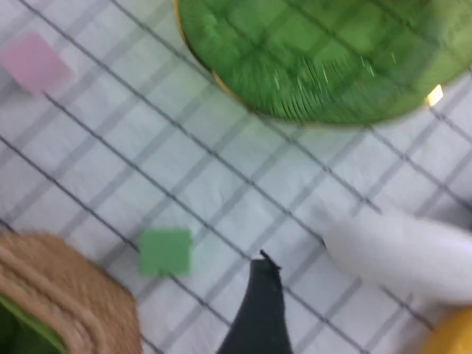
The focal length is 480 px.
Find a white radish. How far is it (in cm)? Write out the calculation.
Position in the image: (408, 253)
Edge pixels: (405, 291), (422, 220)
Size in the image = √((422 − 405)² + (291 − 220)²) = 73 px
Actual size ≈ 4.8 cm
Depth = focal length × actual size / size in the image = 480 × 4.8 / 73 = 31.6 cm
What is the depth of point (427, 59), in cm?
35.0
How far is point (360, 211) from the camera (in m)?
0.357
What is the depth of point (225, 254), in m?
0.353
